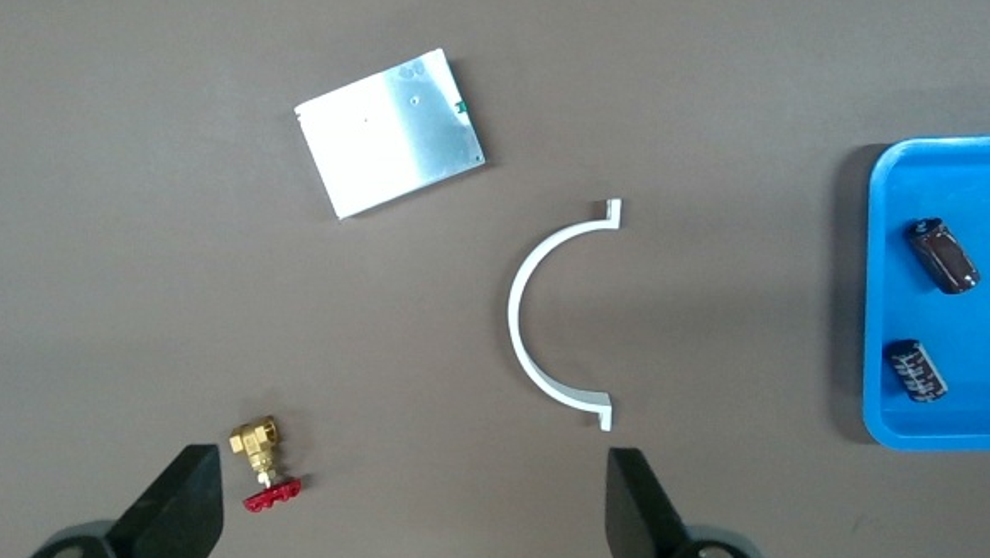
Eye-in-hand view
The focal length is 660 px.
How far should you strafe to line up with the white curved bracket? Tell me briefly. I'd say 4.9 in right.
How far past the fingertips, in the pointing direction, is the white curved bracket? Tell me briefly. About 15.4 in.
